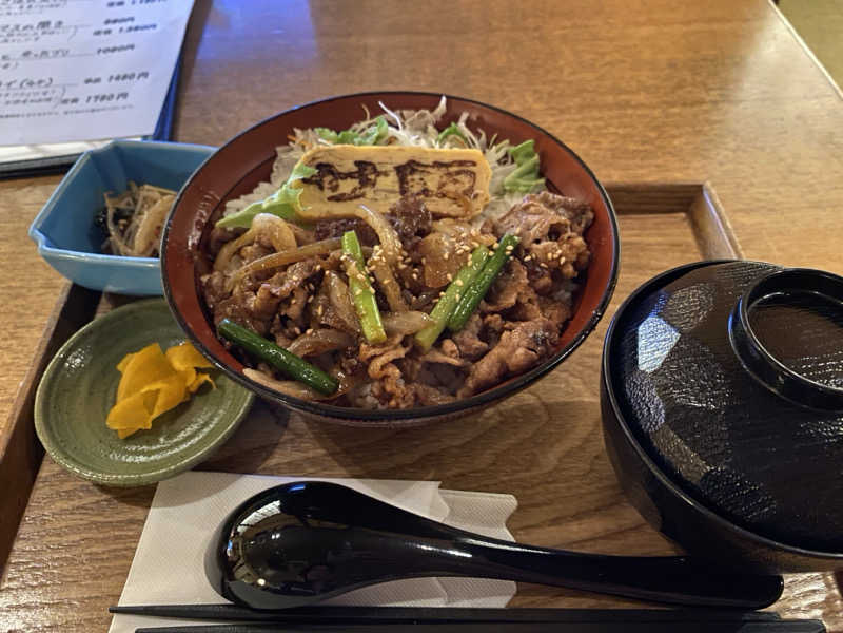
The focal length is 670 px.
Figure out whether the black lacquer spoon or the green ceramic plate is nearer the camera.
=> The black lacquer spoon
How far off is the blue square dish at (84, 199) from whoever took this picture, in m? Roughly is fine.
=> 0.32 metres
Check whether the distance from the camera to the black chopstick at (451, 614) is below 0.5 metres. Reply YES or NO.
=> YES
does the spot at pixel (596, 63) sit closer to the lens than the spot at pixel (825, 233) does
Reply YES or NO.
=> NO
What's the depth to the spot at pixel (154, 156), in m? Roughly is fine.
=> 0.34 metres
